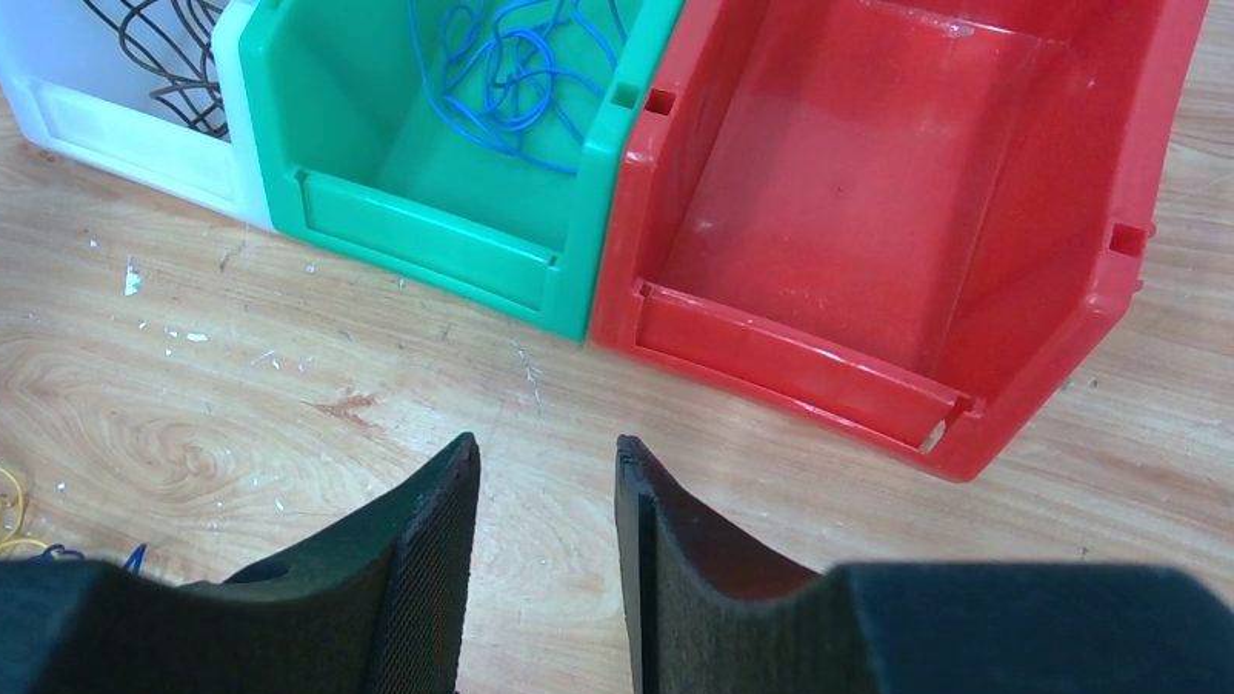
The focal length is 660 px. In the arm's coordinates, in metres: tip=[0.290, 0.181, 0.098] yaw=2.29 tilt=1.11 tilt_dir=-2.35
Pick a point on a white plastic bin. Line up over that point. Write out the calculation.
White plastic bin: at (76, 88)
Where the gripper would land: (593, 480)
Gap right in the image: about -0.195 m
Gap up in the image: about 0.146 m
Image right, in the arm's axes = (cos(yaw), sin(yaw)) = (cos(2.29), sin(2.29)) = (-0.659, 0.752)
Image up, in the arm's axes = (-sin(yaw), cos(yaw)) = (-0.752, -0.659)
Move = gap right * image right + gap up * image up = -0.195 * (-0.659, 0.752) + 0.146 * (-0.752, -0.659) = (0.019, -0.243) m
New position = tip + move = (0.290, 0.181) + (0.019, -0.243) = (0.309, -0.062) m
Length of the move = sqrt(0.019^2 + (-0.243)^2) = 0.244 m
Lined up before moving (within 0.02 m)? 0.244 >= 0.02, so no
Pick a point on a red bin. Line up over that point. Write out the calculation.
Red bin: at (891, 170)
Where the gripper would land: (593, 480)
Gap right in the image: about 0.109 m
Gap up in the image: about 0.109 m
Image right, in the arm's axes = (cos(yaw), sin(yaw)) = (cos(2.29), sin(2.29)) = (-0.659, 0.752)
Image up, in the arm's axes = (-sin(yaw), cos(yaw)) = (-0.752, -0.659)
Move = gap right * image right + gap up * image up = 0.109 * (-0.659, 0.752) + 0.109 * (-0.752, -0.659) = (-0.154, 0.010) m
New position = tip + move = (0.290, 0.181) + (-0.154, 0.010) = (0.136, 0.191) m
Length of the move = sqrt((-0.154)^2 + 0.010^2) = 0.154 m
Lined up before moving (within 0.02 m)? 0.154 >= 0.02, so no
